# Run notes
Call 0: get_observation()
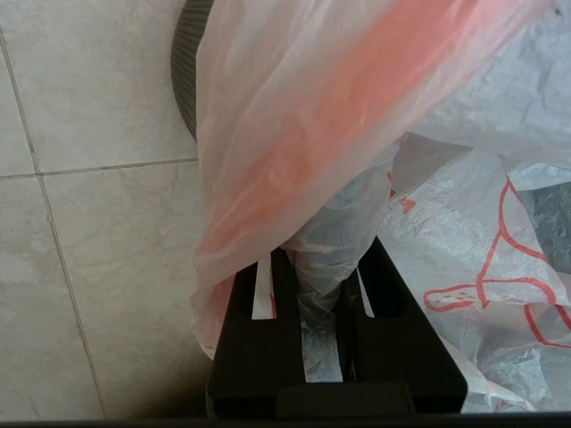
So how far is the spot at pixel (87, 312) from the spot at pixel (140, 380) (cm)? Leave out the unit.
12.5
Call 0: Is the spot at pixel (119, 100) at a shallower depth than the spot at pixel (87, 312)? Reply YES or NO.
YES
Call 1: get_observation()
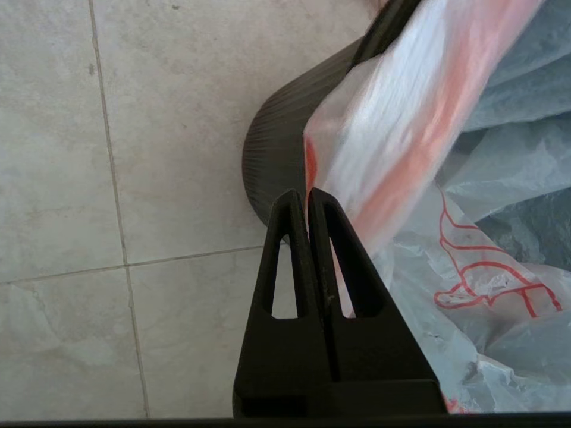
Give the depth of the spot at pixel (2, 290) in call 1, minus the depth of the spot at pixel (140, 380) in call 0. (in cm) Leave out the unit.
-10.5
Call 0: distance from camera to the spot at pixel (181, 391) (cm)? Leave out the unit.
49.9
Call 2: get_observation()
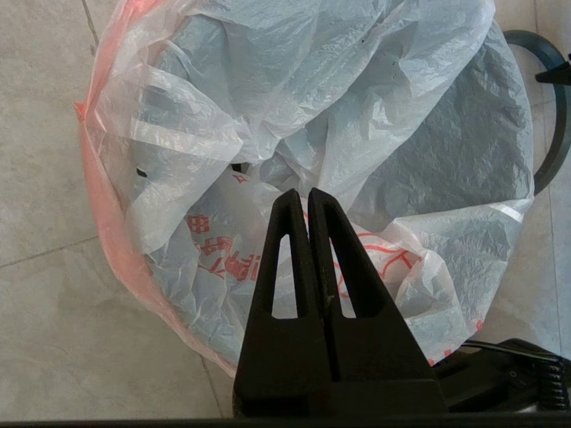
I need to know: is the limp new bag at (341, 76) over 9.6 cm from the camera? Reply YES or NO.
YES
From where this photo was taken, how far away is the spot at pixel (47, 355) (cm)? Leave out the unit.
43.5
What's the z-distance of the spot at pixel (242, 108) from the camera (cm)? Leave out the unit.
20.1
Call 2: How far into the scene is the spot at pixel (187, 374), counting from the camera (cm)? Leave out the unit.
49.9
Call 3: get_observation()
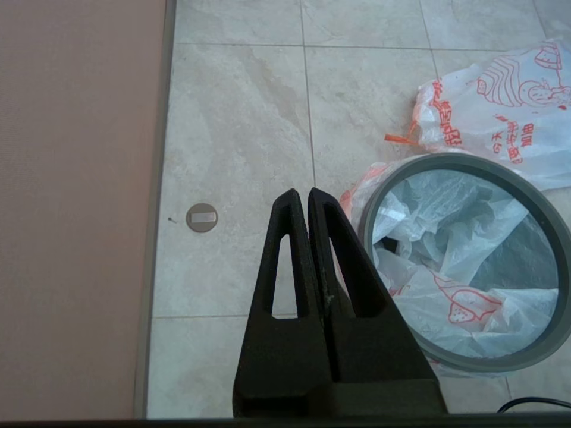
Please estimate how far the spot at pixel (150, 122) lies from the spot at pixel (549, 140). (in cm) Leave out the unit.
76.1
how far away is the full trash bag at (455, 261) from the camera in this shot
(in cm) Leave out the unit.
51.6
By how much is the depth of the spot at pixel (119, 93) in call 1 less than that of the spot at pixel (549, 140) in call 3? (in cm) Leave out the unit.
39.6
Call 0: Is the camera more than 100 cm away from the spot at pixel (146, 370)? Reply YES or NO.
NO
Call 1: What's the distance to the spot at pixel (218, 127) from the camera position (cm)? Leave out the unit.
41.2
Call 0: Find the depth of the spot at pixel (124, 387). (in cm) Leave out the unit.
45.9
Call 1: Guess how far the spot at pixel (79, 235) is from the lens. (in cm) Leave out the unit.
37.7
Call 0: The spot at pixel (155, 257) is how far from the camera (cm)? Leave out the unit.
40.4
